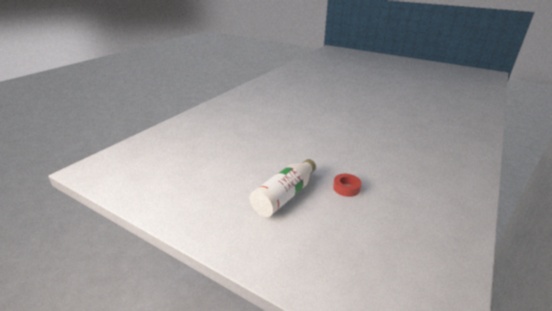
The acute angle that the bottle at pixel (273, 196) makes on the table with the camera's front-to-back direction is 37 deg.
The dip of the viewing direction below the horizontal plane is 31 deg.
